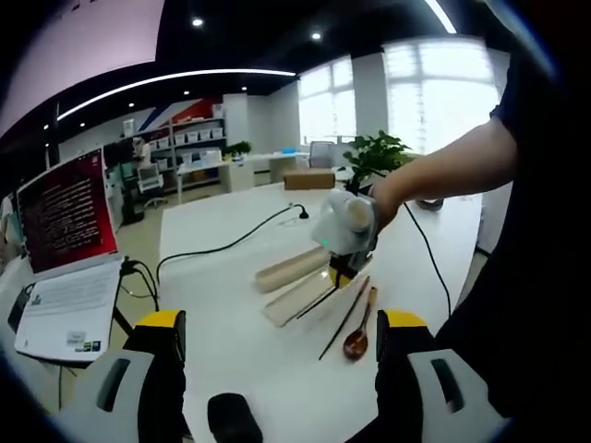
In this image, point column 174, row 154 is behind point column 145, row 288 by roughly 291 centimeters.
As for point column 375, row 131 and point column 192, row 208, the farther away is point column 375, row 131.
Point column 442, row 139 has a depth from the camera of 180 centimeters.
Point column 152, row 243 is at a depth of 221 centimeters.
Relative to the camera, point column 317, row 162 sits at a depth of 316 centimeters.
